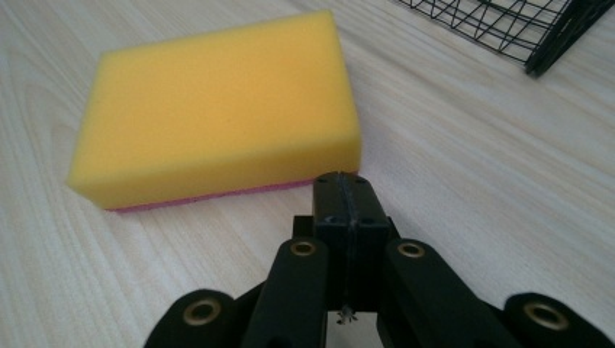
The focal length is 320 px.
the sponge @ (216, 102) camera depth - 120 millimeters
point (180, 203) observed depth - 137 millimeters
deeper of the worktop @ (508, 180) and point (424, 34) - Point (424, 34)
camera-to-point (562, 48) distance - 137 millimeters
nearer to lens (point (482, 261) / point (427, 109)) - Point (482, 261)
point (546, 193) depth value - 121 millimeters
point (483, 287) depth value - 109 millimeters
